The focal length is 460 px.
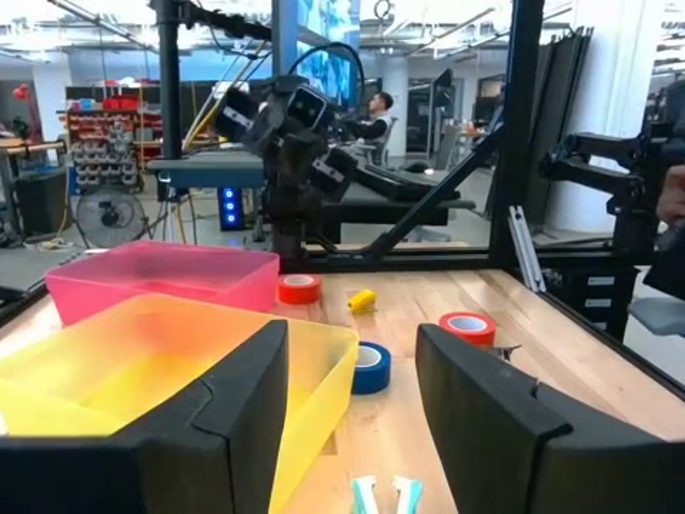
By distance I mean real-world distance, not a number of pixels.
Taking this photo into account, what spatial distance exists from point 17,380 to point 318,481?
25.6 centimetres

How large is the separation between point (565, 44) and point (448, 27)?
119.7 centimetres

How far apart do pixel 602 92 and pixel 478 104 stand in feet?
3.817

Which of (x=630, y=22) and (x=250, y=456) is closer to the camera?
(x=250, y=456)

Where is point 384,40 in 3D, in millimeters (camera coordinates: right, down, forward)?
(338, -1785, 3851)

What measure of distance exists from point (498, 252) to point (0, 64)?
4442 mm

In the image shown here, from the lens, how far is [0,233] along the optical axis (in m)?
3.116

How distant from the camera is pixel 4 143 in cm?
315.1

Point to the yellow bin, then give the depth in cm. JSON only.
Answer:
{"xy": [136, 374], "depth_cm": 45.0}

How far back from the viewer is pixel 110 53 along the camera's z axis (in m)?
3.677

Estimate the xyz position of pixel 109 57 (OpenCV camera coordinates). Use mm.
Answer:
(-1934, -1647, 3685)

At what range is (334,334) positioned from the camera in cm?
40.3

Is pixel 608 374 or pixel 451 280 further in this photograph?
pixel 451 280

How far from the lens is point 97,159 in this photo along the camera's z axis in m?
3.210

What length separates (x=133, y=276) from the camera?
0.632m

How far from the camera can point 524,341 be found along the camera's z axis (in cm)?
53.8

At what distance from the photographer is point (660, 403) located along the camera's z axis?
1.437 ft

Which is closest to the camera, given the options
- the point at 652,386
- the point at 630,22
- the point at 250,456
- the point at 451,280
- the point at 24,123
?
the point at 250,456
